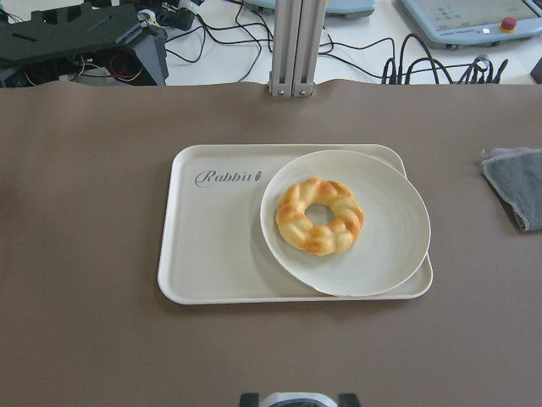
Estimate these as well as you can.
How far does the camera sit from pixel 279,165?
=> 21.0 in.
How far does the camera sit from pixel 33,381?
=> 14.9 in.
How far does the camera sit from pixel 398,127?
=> 22.8 in.
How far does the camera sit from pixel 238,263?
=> 17.8 in.
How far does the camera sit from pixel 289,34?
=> 20.4 in.
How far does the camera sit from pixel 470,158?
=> 21.8 in.
